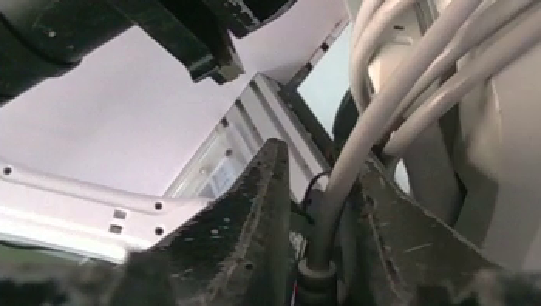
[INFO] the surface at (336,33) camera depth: 77.0 cm
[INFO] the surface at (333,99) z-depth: 68.5 cm
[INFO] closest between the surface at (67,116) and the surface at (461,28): The surface at (461,28)
